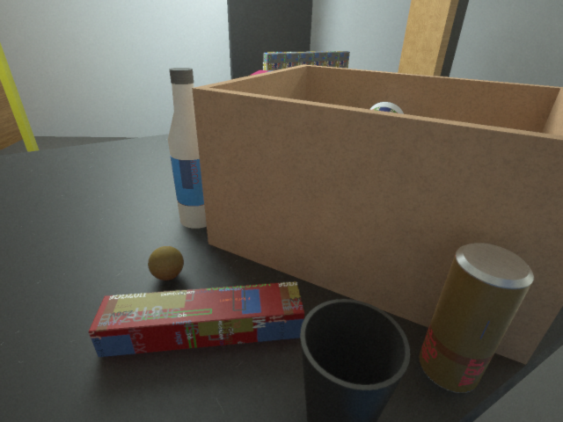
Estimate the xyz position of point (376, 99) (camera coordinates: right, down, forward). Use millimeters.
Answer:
(161, -189, 561)

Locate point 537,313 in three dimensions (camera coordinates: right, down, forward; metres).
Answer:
(0.232, 0.093, 0.300)

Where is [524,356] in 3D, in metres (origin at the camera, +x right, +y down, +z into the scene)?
(0.239, 0.143, 0.324)

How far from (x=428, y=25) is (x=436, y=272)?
2188 millimetres

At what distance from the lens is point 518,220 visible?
274 millimetres

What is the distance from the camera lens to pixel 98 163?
0.742 m

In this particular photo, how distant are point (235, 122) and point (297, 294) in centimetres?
20.1

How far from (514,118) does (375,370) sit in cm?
43.2

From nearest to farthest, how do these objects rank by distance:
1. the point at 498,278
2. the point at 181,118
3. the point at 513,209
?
the point at 498,278 → the point at 513,209 → the point at 181,118

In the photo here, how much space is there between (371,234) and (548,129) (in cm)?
30.9

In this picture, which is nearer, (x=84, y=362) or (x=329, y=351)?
(x=329, y=351)

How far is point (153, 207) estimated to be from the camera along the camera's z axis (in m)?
0.577

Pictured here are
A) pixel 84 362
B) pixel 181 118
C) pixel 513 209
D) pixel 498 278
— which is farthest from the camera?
pixel 181 118

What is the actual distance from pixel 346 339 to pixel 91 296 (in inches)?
11.96

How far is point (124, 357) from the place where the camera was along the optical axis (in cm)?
32.3

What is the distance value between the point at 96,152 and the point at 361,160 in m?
0.723

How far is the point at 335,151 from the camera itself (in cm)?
32.7

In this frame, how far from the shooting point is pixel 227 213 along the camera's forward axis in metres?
0.441

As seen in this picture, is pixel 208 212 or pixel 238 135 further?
pixel 208 212

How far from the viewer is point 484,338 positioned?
26.0 cm

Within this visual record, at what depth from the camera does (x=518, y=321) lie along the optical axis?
312 mm

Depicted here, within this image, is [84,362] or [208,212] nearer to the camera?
[84,362]

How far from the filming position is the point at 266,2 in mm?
2443
